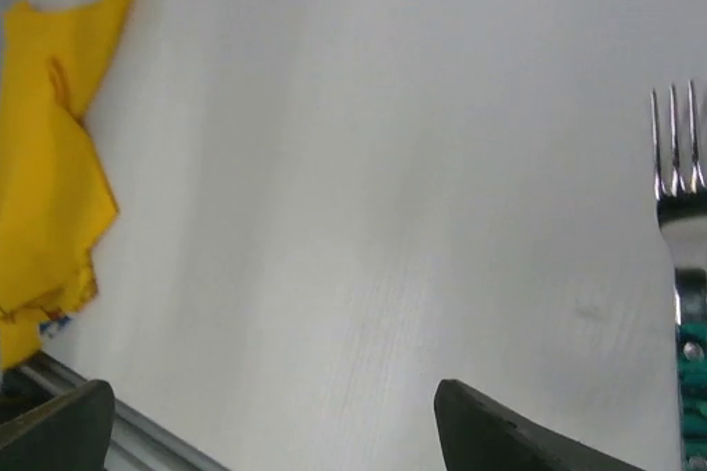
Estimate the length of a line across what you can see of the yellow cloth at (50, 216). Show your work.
Actual size ≈ 36.5 cm
Opposite edges: (38, 350), (70, 9)
Size in the image = √((70 - 38)² + (350 - 9)²) = 342 px
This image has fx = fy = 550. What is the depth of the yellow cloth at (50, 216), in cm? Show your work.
Depth = focal length × actual size / size in the image = 550 × 36.5 / 342 = 58.7 cm
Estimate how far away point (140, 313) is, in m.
0.48
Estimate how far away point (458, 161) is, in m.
0.29
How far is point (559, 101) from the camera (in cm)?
25.8
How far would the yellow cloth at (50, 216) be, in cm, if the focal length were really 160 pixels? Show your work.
Depth = focal length × actual size / size in the image = 160 × 36.5 / 342 = 17.1 cm
